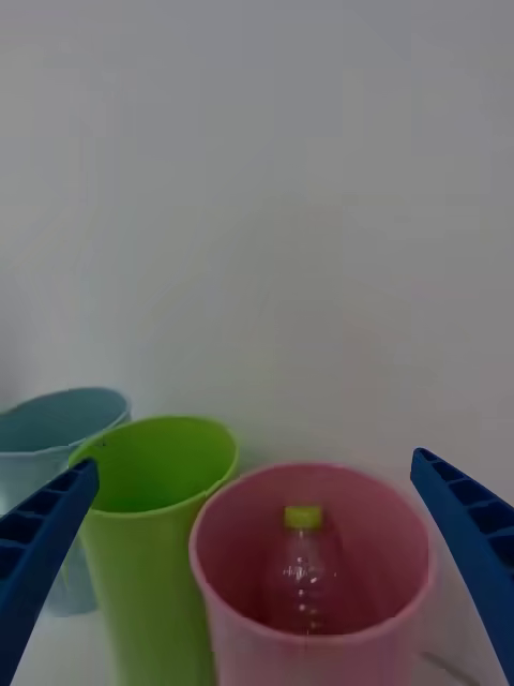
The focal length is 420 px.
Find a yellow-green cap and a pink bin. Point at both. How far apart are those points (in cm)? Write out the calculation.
Yellow-green cap: at (291, 516), depth ≈ 35.8 cm
Pink bin: at (229, 549), depth ≈ 34.0 cm
Difference across the image ≈ 5.6 cm
Depth difference = 35.8 - 34.0 = 1.8 cm
Straight-line distance = √(difference across the image² + depth difference²) = √(5.6² + 1.8²) = 5.9 cm
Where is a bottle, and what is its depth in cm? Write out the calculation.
Pixel: (302, 584)
Opposite edges: (267, 570), (341, 570)
Size in pixels = 341 - 267 = 74 px
True size ≈ 6.3 cm
Distance from the camera = focal length × true size / size in pixels = 420 × 6.3 / 74 = 35.8 cm
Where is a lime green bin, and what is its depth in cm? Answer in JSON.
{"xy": [136, 537], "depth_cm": 33.0}
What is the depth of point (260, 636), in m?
0.23
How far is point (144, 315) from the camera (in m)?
0.57
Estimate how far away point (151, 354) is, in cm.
57.9
